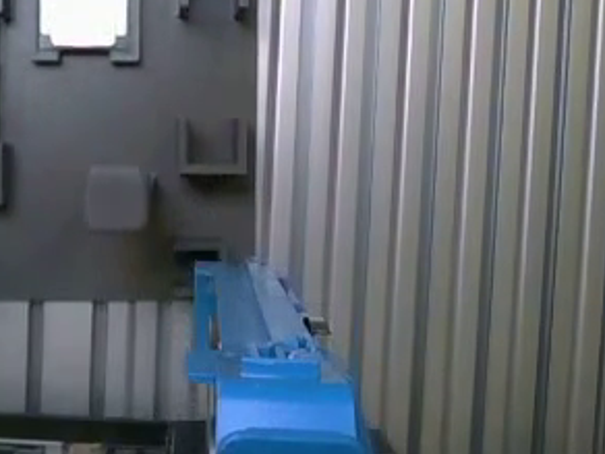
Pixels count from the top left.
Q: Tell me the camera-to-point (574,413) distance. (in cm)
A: about 54.8 cm
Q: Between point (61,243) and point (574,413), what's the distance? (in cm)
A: about 33.8 cm
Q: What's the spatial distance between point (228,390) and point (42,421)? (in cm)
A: about 38.9 cm
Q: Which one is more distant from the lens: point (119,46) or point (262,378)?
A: point (119,46)
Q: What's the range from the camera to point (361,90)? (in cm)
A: about 51.7 cm
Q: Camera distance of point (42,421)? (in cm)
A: about 47.6 cm
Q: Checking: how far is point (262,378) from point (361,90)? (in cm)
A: about 40.5 cm
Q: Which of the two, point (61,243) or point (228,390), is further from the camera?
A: point (61,243)
